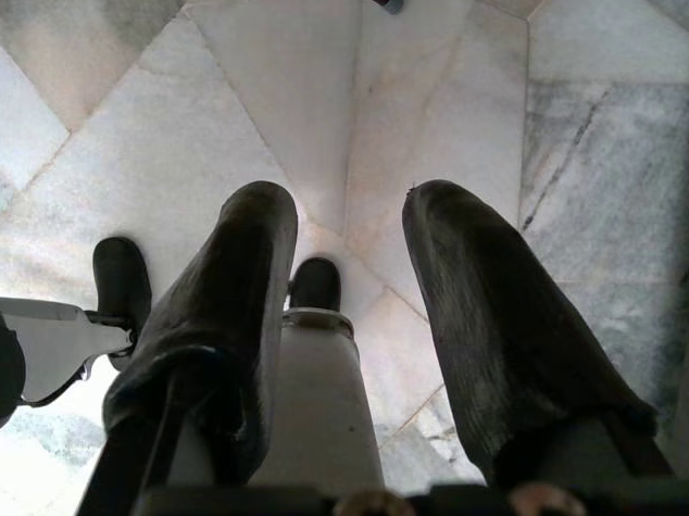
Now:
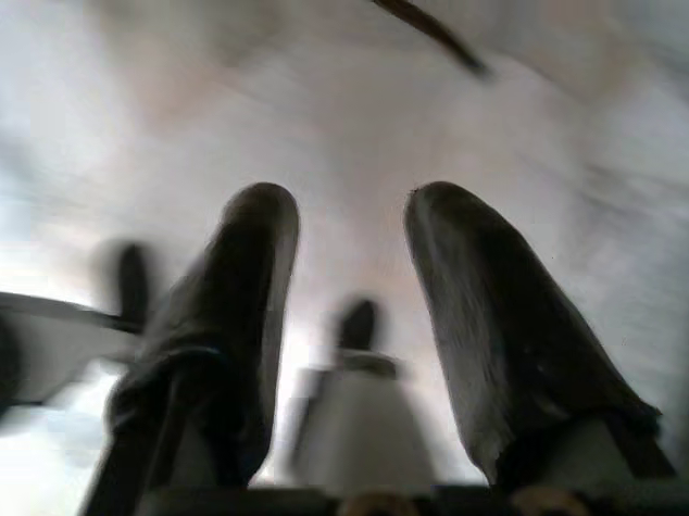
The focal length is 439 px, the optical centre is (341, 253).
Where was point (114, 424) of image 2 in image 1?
on the gripper
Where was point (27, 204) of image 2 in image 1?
out of view
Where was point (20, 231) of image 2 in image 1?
out of view
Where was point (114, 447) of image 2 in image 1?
on the gripper
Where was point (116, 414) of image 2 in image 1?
on the gripper
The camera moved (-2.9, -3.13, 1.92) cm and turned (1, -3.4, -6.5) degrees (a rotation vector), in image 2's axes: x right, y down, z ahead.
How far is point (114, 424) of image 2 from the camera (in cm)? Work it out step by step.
In image 1: it moves with the camera, so can't triangulate
Depth by eye ≈ 7.1 cm
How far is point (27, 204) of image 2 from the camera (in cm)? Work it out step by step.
In image 1: out of view, so can't triangulate
Depth by eye ≈ 63.1 cm
